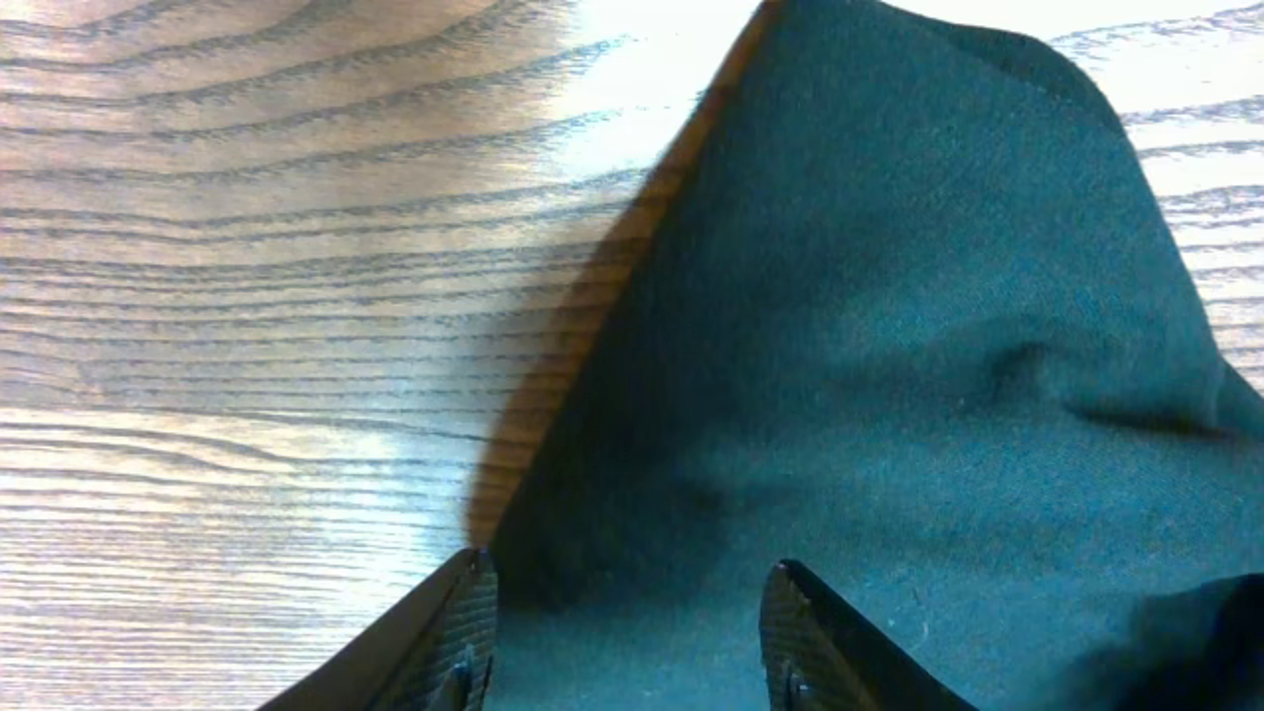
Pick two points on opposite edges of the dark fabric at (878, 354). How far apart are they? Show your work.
Real span: about 15.9 cm
Edges: (592, 355), (1218, 353)
Apparent span = sqrt((1218 - 592)^2 + (355 - 353)^2) = 626 px
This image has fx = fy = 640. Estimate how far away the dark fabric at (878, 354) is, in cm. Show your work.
Distance from the camera = focal length * real span / apparent span = 640 * 15.9 / 626 = 16.3 cm
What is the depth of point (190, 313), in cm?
15.0
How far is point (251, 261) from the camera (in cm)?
14.5
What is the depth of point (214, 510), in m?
0.178
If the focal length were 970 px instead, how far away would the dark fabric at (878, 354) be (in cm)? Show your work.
Distance from the camera = focal length * real span / apparent span = 970 * 15.9 / 626 = 24.6 cm
